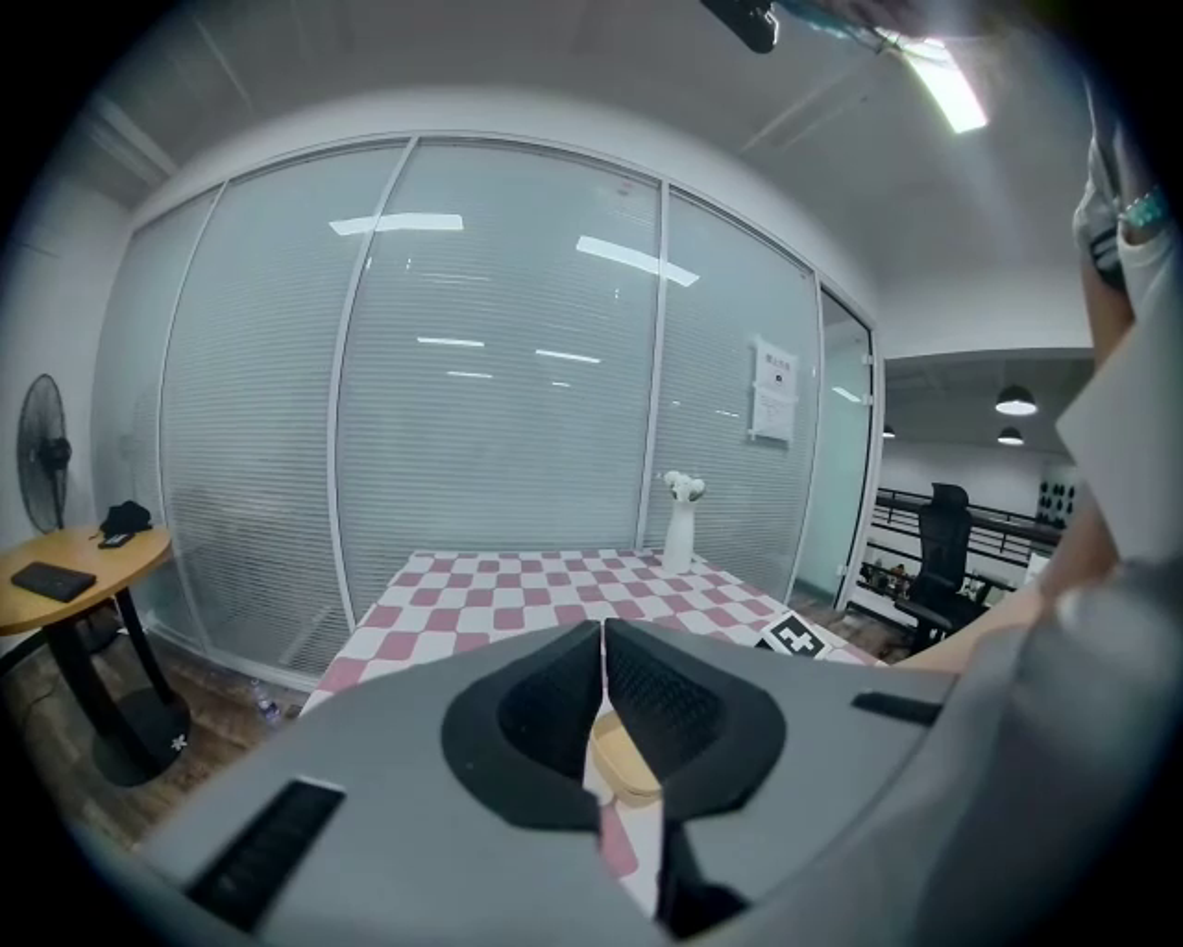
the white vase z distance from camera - 83 cm
